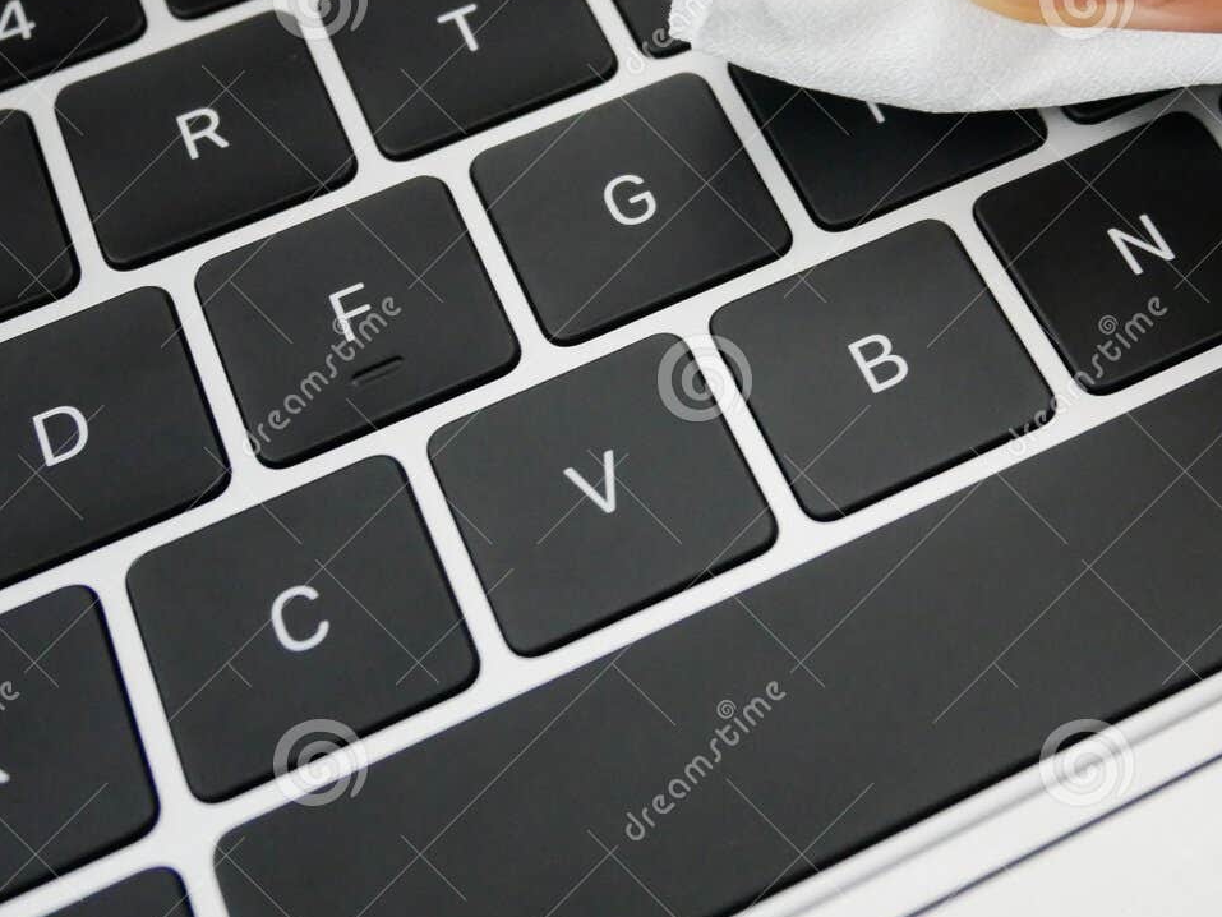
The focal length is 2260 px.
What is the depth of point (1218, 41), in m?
0.135
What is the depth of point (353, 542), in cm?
12.7
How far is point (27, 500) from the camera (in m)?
0.129
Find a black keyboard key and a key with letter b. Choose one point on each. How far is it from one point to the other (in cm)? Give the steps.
Black keyboard key: at (1004, 609), depth ≈ 12.6 cm
Key with letter b: at (881, 367), depth ≈ 13.1 cm
Difference in the image plane ≈ 1.5 cm
Depth difference = 13.1 − 12.6 = 0.5 cm
Total distance = √(difference in the image plane² + depth difference²) = √(1.5² + 0.5²) = 1.6 cm
